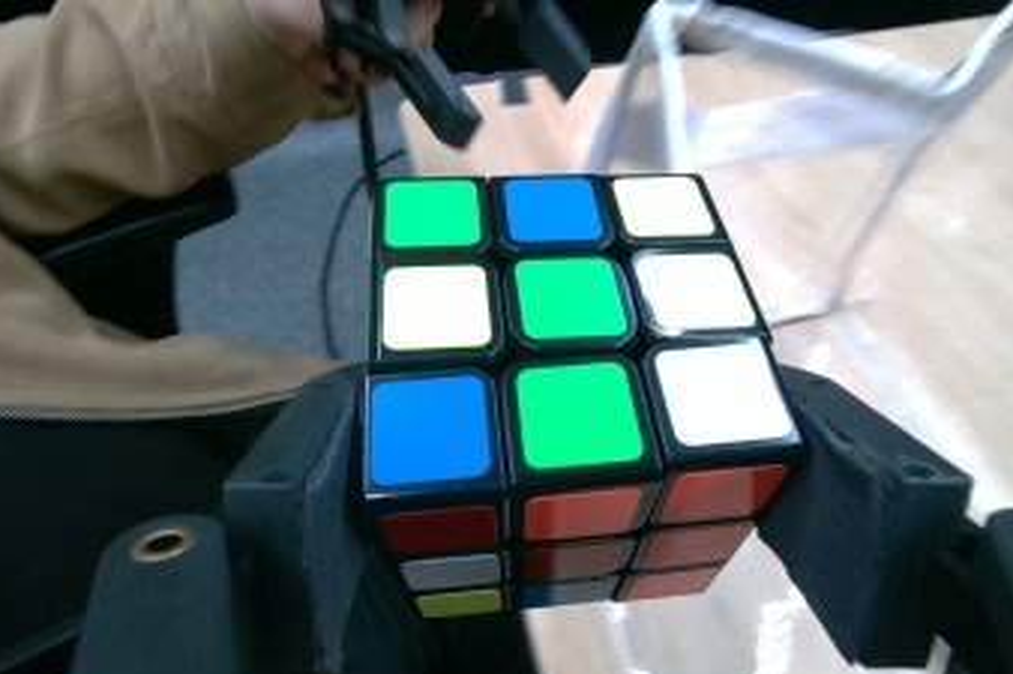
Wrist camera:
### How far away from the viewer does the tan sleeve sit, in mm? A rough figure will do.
350

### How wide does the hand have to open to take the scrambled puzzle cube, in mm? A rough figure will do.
54

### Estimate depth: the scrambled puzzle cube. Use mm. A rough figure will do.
81

